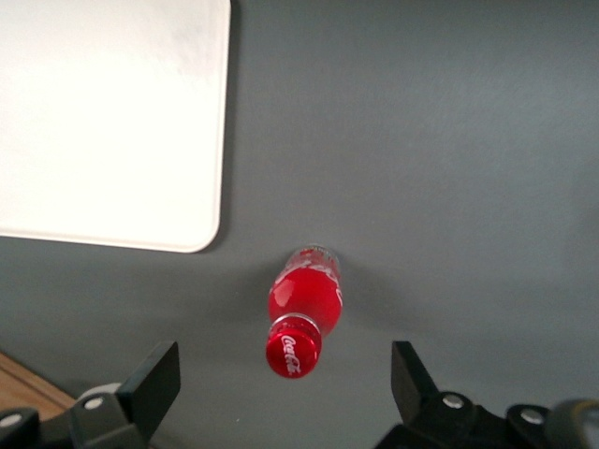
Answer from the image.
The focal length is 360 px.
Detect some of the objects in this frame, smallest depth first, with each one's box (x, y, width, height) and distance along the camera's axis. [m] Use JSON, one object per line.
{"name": "red coca-cola bottle", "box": [266, 245, 77, 134], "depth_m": 0.219}
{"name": "white plastic tray", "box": [0, 0, 230, 252], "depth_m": 0.344}

